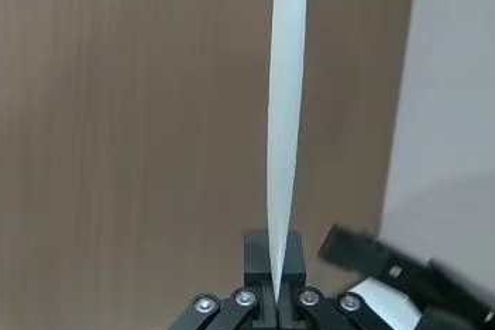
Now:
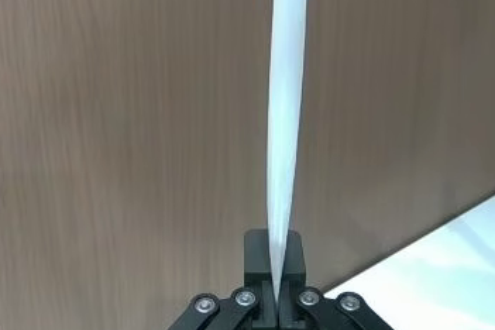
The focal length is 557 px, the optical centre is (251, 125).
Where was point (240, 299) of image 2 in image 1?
on the gripper
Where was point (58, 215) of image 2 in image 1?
out of view
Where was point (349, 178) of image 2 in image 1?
[219, 275]
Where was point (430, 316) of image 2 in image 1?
out of view
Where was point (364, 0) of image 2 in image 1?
[239, 113]
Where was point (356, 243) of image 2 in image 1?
out of view
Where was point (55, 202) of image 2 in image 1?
out of view
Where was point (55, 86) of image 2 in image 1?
out of view
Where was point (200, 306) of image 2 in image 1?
on the gripper
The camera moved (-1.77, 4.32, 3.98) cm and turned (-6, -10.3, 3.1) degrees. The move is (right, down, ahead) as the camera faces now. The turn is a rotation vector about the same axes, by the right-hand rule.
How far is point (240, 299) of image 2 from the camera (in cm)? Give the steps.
Same point in image 1: it moves with the camera, so can't triangulate
Depth ~ 15.5 cm
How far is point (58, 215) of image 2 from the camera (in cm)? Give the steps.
Same point in image 1: out of view, so can't triangulate
Depth ~ 35.9 cm
